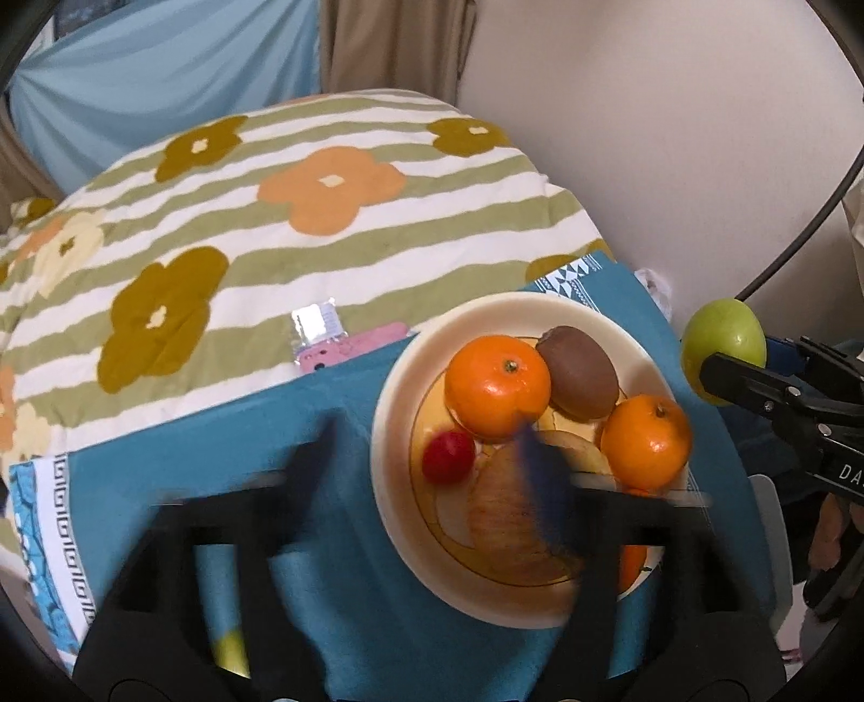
- From this view, does the small red tomato near <447, 457> appear narrower than 4.6 cm? (yes/no)
- Yes
- If the robot picked up the foil packet, which horizontal direction would it need to carry it to reach the small red tomato near <447, 457>?
- Right
- Compared with the cream bowl near <486, 319>, is the blue cloth near <215, 459> further right or left in the photo?
- Left
- Where is the foil packet relative to the kiwi in the image, left or right?
- Left
- To put the foil packet where the brownish apple is, should it go right or left in the photo?
- Right
- In this photo, which way must the foil packet travel vertically to reach the small red tomato near <447, 457>: up or down?
- Down
- Relative to where the kiwi is, is the brownish apple farther from the lens or closer to it?
- Closer
- Against the brownish apple, is the cream bowl near <486, 319> farther from or nearer to the camera? Reply farther or closer.
- Farther
